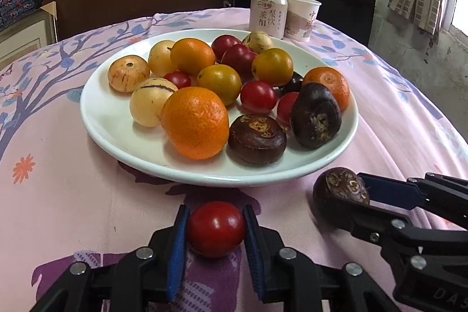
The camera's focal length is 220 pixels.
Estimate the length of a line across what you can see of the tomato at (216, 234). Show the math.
Actual size ≈ 2.9 cm
Edge pixels: (216, 200), (216, 258)
Size in the image = 258 − 200 = 58 px
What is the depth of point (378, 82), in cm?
25.2
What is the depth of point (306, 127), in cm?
14.4
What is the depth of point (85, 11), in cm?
73.6
